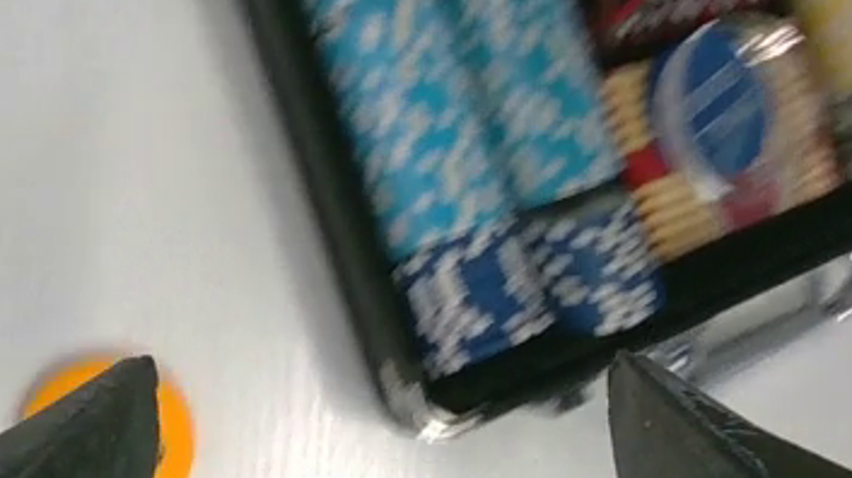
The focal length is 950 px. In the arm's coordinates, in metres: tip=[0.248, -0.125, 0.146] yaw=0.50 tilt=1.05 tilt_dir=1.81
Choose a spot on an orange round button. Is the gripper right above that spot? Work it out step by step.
Orange round button: at (177, 433)
Going straight down, the gripper lands at: (196, 381)
Error right in the picture ~ -0.006 m
Error up in the picture ~ -0.015 m
Picture right, in the arm's axes = (cos(yaw), sin(yaw)) = (cos(0.50), sin(0.50)) = (0.878, 0.479)
Picture up, in the arm's axes = (-sin(yaw), cos(yaw)) = (-0.479, 0.878)
Move = error right * picture right + error up * picture up = -0.006 * (0.878, 0.479) + (-0.015) * (-0.479, 0.878) = (0.002, -0.016) m
Target = tip + move = (0.248, -0.125) + (0.002, -0.016) = (0.250, -0.141) m
Distance to move = sqrt(0.002**2 + (-0.016)**2) = 0.016 m
Lined up (within 0.02 m)? 0.016 < 0.02, so yes
